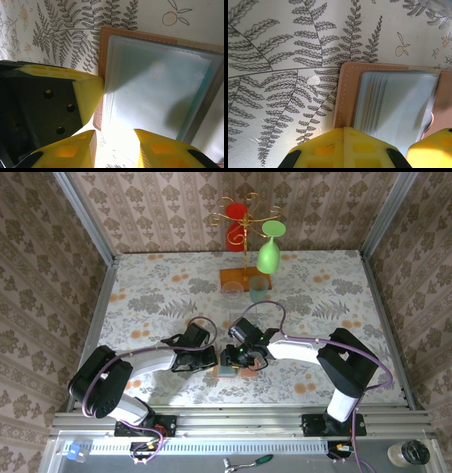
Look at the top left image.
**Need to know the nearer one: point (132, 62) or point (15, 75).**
point (15, 75)

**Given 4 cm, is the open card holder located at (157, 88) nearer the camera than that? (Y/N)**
N

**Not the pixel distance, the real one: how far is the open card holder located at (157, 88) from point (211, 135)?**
around 4.3 cm

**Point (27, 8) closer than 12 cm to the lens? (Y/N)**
N

